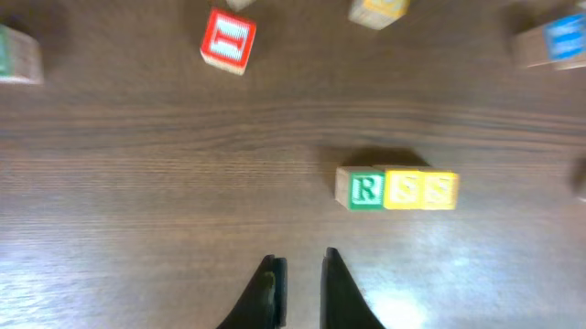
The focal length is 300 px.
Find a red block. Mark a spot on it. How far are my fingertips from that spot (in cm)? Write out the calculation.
Where the fingertips would meet: pixel (290, 270), depth: about 9.5 cm
Red block: pixel (229, 39), depth: about 19.8 cm
Ahead = object depth - fingertip depth = 19.8 - 9.5 = 10.3 cm
Right of the fingertips: about -4.2 cm
Down from the fingertips: about -11.8 cm
Distance = sqrt(ahead^2 + right^2 + down^2) = sqrt(10.3^2 + (-4.2)^2 + (-11.8)^2) = 16.2 cm
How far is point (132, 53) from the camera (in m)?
0.22
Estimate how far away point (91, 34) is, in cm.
21.0
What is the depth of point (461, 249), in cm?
29.0
